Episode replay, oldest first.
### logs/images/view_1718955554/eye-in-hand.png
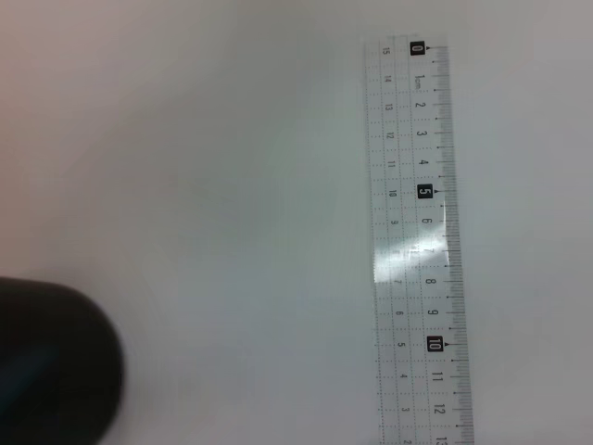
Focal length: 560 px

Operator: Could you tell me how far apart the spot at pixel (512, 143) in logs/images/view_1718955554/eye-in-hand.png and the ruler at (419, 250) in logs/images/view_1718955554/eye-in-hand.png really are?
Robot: 6.1 centimeters
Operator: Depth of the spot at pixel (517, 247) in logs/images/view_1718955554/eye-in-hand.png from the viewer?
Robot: 23.5 centimeters
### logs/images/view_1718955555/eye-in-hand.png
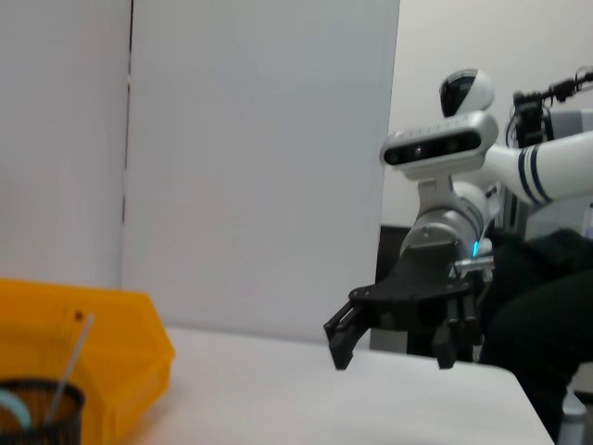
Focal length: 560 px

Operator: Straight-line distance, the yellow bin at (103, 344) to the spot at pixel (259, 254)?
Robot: 33.2 centimeters
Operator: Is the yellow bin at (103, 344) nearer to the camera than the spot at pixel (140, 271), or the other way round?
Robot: the yellow bin at (103, 344)
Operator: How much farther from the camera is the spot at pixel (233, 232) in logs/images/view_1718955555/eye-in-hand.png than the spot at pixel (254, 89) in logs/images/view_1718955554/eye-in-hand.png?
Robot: 60.5 centimeters
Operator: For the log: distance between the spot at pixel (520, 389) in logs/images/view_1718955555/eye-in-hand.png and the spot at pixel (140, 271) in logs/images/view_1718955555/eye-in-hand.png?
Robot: 57.2 centimeters
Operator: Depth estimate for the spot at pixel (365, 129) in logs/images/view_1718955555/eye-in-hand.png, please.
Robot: 81.8 centimeters
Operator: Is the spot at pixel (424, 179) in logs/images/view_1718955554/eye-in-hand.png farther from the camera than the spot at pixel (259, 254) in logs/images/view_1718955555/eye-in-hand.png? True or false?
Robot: false
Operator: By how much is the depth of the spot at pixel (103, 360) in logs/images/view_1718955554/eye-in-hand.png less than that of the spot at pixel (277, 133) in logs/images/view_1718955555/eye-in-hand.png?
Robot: 61.5 centimeters
